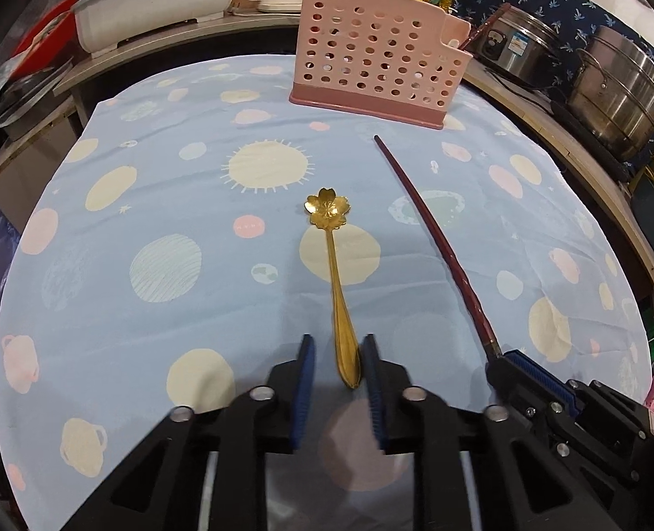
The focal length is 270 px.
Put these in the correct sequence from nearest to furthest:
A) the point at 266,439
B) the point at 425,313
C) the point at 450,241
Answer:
the point at 266,439, the point at 425,313, the point at 450,241

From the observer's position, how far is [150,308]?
12.5cm

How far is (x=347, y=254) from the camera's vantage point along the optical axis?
0.16m

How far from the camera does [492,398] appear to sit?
0.12 m

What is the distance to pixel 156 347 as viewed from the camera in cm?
11.5

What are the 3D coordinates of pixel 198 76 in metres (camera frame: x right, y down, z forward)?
(-0.195, -0.283, 0.302)

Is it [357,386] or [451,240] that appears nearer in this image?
[357,386]

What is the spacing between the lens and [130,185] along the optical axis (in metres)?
0.17

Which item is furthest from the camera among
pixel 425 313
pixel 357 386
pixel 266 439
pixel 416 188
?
pixel 416 188

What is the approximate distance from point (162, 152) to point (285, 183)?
12.4 centimetres

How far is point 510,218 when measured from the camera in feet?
0.68

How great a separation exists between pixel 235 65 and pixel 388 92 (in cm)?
26.6

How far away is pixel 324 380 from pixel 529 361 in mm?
115

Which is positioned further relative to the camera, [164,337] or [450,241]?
[450,241]

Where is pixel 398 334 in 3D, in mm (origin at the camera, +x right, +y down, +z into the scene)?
(37, 36, 136)

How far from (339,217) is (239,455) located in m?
0.14

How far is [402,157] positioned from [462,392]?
19.6 cm

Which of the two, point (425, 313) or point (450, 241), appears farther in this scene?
point (450, 241)

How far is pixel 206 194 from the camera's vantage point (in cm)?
17.3

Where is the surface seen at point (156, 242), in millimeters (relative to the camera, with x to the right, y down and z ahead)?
(-107, -15, 147)

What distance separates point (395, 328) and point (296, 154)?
154 mm

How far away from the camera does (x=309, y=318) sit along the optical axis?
0.14 meters

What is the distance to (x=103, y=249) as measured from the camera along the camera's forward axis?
0.453ft
